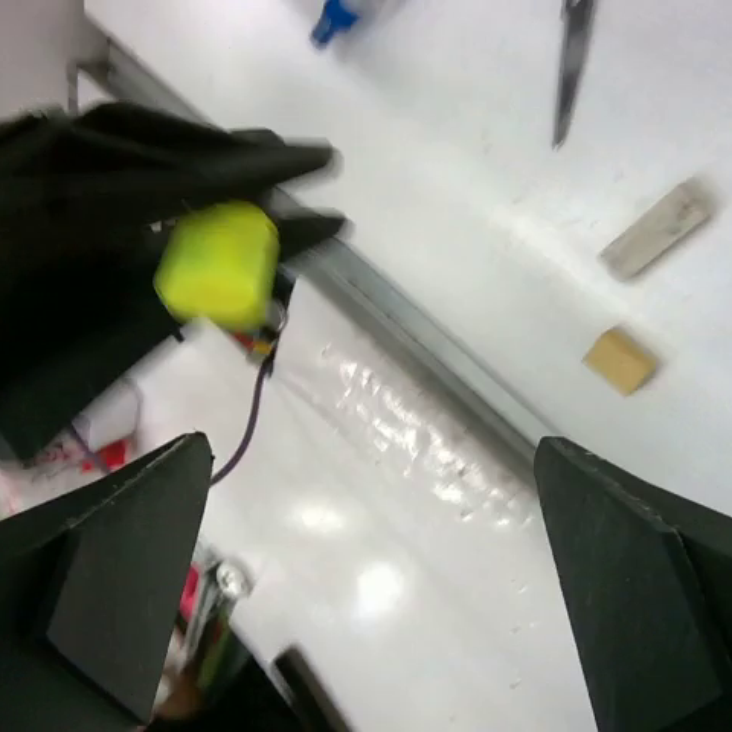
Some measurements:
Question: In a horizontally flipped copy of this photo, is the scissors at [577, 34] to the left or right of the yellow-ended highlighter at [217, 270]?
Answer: left

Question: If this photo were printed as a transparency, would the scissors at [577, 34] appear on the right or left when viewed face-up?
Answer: right

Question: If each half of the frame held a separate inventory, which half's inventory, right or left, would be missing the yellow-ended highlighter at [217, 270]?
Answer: right

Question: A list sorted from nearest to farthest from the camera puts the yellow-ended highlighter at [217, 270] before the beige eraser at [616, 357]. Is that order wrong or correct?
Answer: correct

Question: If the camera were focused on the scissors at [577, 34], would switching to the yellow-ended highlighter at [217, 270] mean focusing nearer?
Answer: yes

